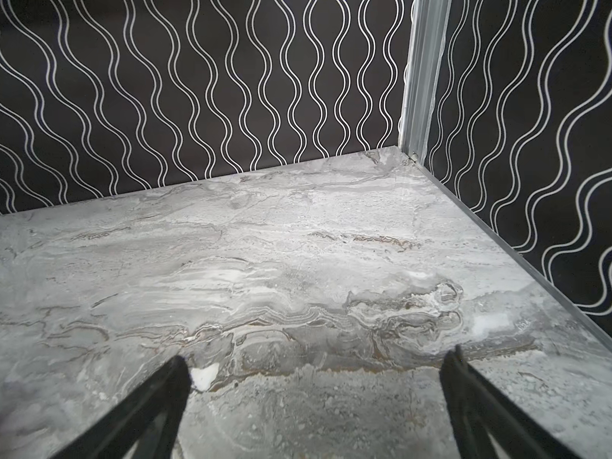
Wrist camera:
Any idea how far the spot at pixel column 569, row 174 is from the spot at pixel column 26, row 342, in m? 0.517m
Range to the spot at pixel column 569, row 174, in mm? 232mm
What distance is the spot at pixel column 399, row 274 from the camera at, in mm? 247mm
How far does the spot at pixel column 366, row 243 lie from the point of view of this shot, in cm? 28.2cm
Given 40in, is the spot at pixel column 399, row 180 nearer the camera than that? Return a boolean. true
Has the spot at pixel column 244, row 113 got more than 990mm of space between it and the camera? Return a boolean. false
